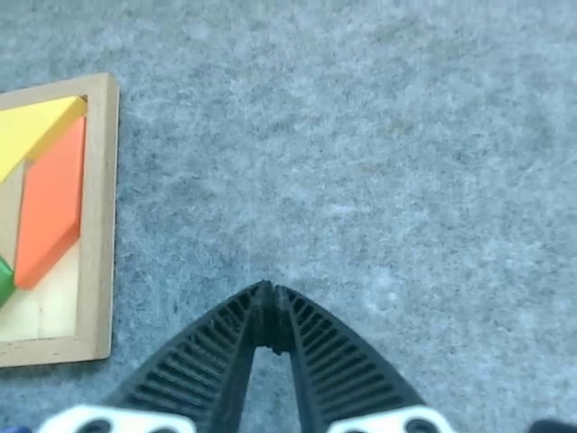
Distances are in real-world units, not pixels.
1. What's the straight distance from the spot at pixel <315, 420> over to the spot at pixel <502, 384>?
0.080 metres
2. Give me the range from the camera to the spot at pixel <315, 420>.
0.081 metres
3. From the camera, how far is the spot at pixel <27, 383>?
0.157 metres
